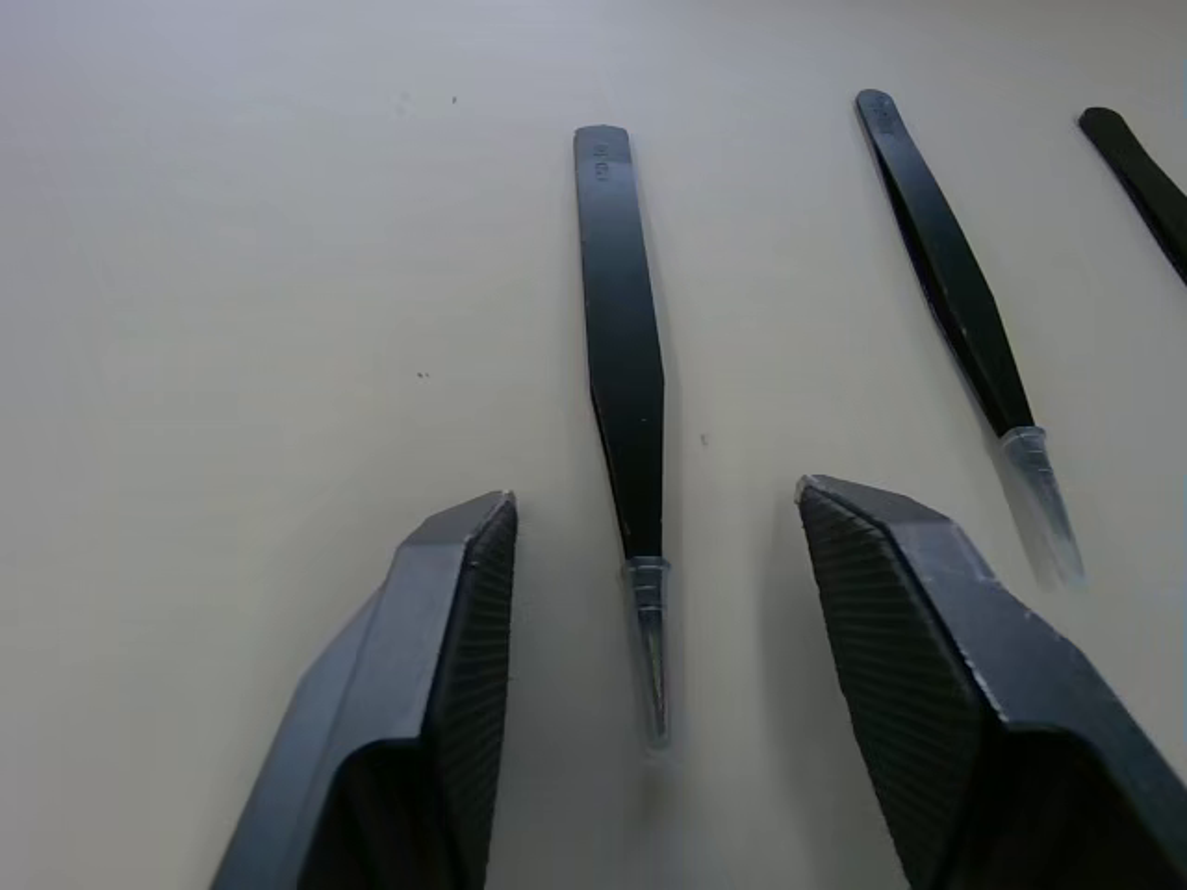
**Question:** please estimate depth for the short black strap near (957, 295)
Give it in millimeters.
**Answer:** 127 millimeters

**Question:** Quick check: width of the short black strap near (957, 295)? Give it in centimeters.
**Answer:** 1.1 centimeters

